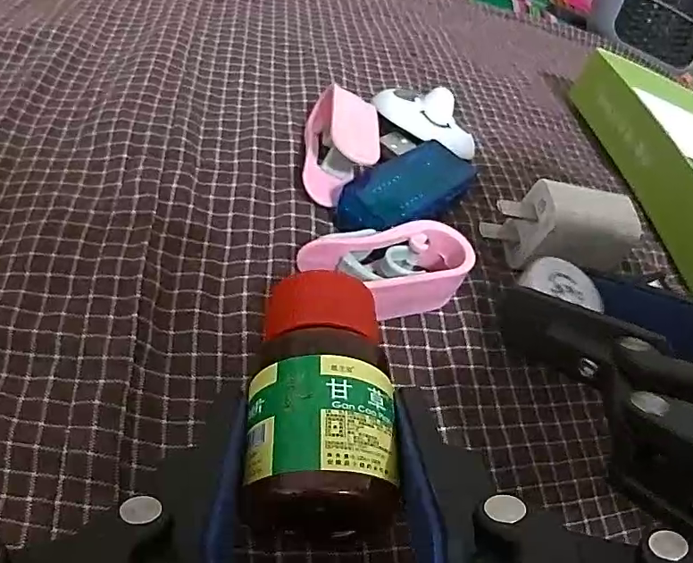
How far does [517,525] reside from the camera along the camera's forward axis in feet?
0.24

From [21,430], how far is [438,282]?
112 mm

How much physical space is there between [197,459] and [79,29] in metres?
0.21

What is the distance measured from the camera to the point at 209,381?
0.13m

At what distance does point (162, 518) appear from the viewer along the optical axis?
7.4 centimetres

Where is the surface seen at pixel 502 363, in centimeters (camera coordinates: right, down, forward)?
(4.6, 2.4, 15.5)

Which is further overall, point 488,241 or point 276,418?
point 488,241

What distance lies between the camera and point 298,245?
0.16m

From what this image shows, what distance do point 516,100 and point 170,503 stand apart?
25.7 cm

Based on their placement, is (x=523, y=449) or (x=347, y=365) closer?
(x=347, y=365)

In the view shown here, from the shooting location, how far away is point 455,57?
0.924ft

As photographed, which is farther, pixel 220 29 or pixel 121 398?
pixel 220 29

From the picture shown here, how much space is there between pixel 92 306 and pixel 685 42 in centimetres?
48.0

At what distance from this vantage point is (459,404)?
143mm

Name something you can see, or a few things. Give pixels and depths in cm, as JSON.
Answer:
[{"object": "brown bottle", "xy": [322, 442], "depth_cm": 9.3}]

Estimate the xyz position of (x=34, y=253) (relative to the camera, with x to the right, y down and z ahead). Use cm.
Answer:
(-8.5, -0.7, 13.3)

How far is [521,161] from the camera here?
0.745 feet

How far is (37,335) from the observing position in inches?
4.68
